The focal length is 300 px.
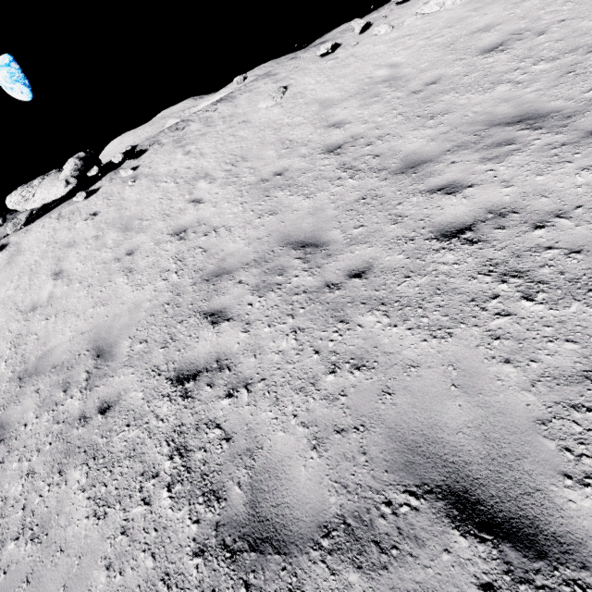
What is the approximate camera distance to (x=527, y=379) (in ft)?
8.04

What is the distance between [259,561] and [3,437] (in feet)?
16.4

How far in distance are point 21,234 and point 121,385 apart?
30.4ft

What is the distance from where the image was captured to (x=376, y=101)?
24.4 ft

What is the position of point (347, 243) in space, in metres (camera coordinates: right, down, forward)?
(0.82, -0.83, 4.71)

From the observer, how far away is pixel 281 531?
7.90 ft

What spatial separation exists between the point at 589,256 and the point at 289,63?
13.3 meters

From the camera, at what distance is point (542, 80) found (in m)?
5.41

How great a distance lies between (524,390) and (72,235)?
1100cm

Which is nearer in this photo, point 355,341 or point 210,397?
point 355,341

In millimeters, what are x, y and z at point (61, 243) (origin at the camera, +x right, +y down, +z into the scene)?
(-6925, -1544, 8742)

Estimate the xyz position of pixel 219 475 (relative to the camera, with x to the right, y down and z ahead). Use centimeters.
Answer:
(-76, 180, 296)

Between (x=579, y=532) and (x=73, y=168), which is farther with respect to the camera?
(x=73, y=168)

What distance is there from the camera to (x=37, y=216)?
11.2 m

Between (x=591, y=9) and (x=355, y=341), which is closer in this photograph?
(x=355, y=341)

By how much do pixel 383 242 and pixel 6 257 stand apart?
11.5 meters

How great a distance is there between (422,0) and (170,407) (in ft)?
46.9

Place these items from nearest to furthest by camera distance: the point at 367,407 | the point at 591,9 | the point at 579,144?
1. the point at 367,407
2. the point at 579,144
3. the point at 591,9

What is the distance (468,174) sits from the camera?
4570 mm

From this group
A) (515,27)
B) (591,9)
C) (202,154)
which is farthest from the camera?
(202,154)

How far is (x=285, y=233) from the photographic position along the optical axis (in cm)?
569

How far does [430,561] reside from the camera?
194cm

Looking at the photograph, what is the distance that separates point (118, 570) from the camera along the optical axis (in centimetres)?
272
